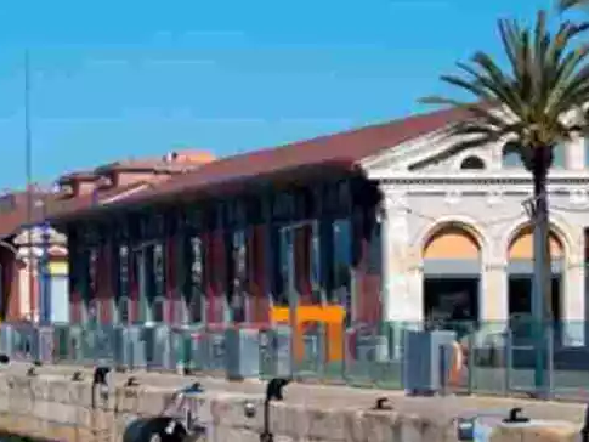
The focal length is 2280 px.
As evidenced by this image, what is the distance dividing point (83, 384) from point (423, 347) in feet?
39.8

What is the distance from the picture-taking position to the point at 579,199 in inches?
2977

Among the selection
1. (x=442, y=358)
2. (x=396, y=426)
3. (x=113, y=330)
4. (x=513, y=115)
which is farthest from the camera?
(x=513, y=115)

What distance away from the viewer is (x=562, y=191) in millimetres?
75156

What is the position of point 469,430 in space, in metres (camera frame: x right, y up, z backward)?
(2.14, -2.57, -28.07)

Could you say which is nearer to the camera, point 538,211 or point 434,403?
point 434,403

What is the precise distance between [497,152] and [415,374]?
37.0 metres

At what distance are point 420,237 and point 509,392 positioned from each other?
125ft

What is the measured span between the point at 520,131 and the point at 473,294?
1209cm

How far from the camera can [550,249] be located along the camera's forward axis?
75400 mm

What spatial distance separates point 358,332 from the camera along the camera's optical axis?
4387cm

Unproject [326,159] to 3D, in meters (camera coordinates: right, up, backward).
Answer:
(1.04, 2.02, -75.23)

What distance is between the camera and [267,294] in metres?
79.7

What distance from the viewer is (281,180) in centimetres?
7780

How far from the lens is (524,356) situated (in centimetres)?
3518

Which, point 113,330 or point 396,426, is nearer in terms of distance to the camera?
point 396,426

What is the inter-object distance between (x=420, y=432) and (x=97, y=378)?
1767 centimetres

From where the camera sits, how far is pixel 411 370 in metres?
38.3

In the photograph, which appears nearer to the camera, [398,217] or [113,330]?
[113,330]

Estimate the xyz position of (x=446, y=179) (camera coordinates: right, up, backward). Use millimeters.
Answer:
(4908, 1355, -73757)

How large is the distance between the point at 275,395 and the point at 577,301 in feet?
137

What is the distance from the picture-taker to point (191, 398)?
39.8m

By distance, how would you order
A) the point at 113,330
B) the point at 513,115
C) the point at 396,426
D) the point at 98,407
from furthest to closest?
the point at 513,115
the point at 113,330
the point at 98,407
the point at 396,426
